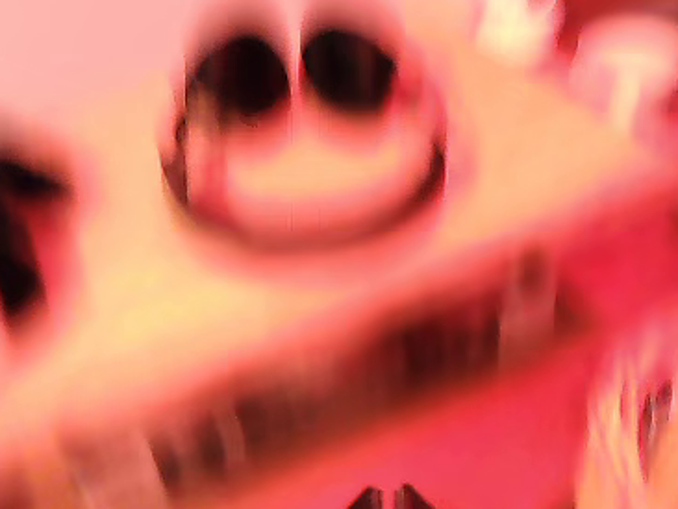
nearer the camera? the point at (384, 471) or the point at (597, 467)
Answer in a sentence.
In this photo, of the point at (384, 471) and the point at (597, 467), the one closer to the camera is the point at (597, 467).
I'm wondering how far the point at (373, 452) is from the point at (262, 478). Answer in a sentence.
The point at (373, 452) lies at a distance from the point at (262, 478) of about 5.6 cm.
Straight-line distance, the point at (384, 471) to the point at (597, 467)? Answer in a sentence.
The real-world distance between the point at (384, 471) and the point at (597, 467) is approximately 12.2 cm.
Need depth of the point at (262, 478) from the camera. Answer in a sentence.
As far as I can tell, the point at (262, 478) is 40.3 cm from the camera.
Where along the depth axis is the point at (373, 452), counting from the camera? Answer in a sentence.
Relative to the camera, the point at (373, 452) sits at a depth of 40.2 cm.
